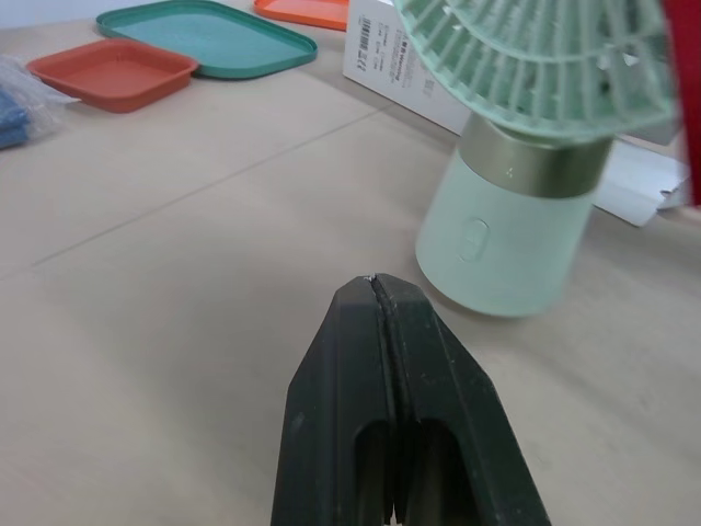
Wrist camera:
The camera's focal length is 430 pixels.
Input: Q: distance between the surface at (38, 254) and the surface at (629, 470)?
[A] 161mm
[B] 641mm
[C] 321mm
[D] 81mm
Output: [C]
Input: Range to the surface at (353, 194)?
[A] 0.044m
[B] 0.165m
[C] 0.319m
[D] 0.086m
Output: [C]
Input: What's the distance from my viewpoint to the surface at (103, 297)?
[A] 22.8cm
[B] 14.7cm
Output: [A]
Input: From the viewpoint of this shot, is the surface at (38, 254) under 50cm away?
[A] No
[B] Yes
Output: [B]
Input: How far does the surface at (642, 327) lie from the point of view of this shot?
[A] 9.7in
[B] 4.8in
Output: [A]
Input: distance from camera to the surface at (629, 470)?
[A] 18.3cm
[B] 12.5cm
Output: [A]
